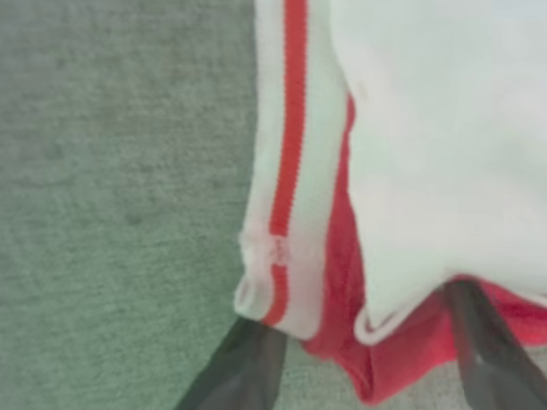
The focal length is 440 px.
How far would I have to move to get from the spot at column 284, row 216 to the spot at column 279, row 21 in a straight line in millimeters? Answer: 33 millimeters.
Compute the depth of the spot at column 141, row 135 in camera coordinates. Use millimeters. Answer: 84 millimeters.
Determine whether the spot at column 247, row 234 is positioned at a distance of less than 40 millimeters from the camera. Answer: No.
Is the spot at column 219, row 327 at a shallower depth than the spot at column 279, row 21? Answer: No.
